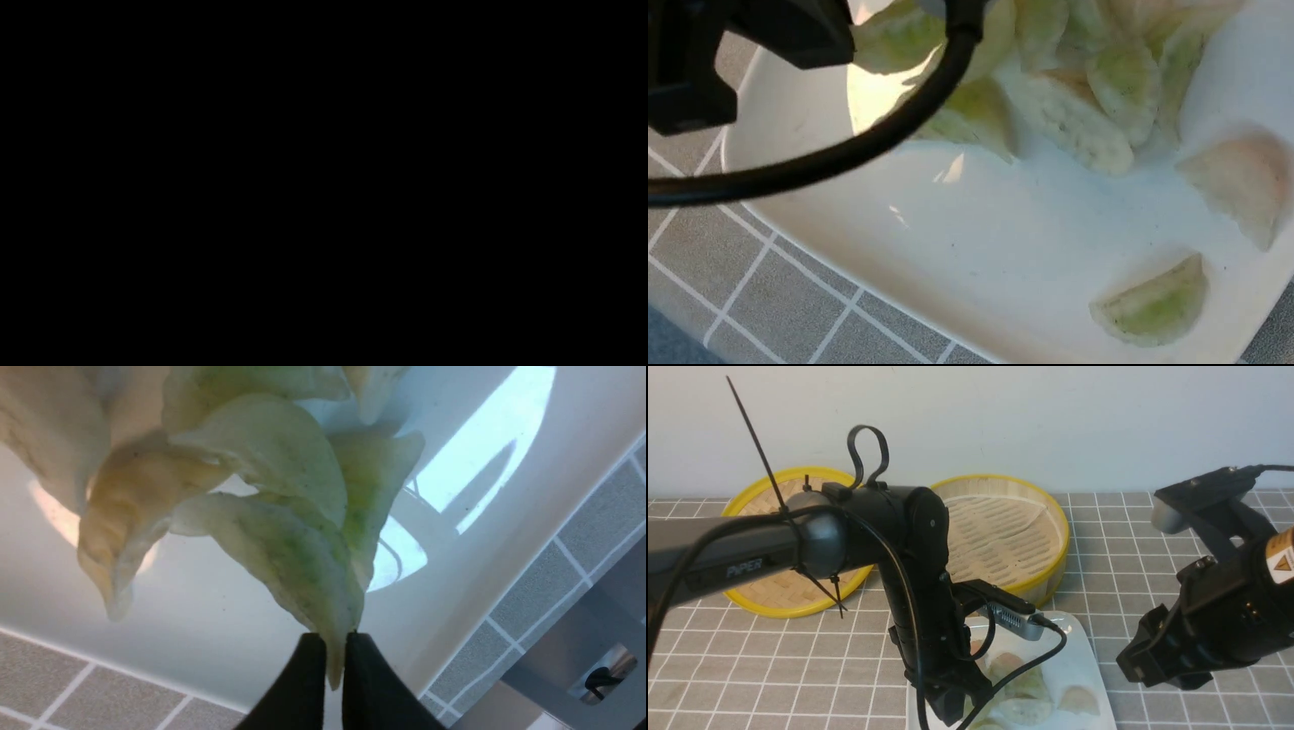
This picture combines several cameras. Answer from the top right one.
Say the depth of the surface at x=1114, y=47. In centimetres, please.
Looks like 30.7 centimetres.
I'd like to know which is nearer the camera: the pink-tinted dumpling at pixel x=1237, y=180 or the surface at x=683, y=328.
The pink-tinted dumpling at pixel x=1237, y=180 is nearer.
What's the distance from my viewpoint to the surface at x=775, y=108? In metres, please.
About 0.368 metres from the camera.
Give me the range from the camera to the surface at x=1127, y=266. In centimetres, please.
Its depth is about 32.1 centimetres.
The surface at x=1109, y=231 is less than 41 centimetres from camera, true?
yes
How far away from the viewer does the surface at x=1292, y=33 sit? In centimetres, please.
It's about 30.6 centimetres away.
